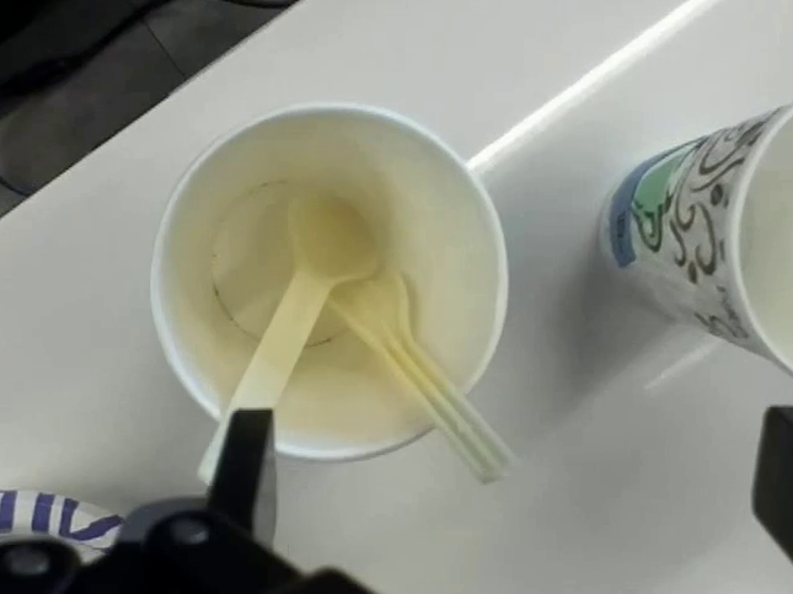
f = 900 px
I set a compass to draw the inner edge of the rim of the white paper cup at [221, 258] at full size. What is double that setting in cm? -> 8.0cm
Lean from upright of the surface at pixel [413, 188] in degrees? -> 7°
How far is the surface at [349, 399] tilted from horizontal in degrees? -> 85°
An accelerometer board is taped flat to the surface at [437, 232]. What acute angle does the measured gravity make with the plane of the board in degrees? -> 7°
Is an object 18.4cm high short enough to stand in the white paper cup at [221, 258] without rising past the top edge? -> No
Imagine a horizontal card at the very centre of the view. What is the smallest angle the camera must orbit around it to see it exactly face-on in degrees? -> 13°
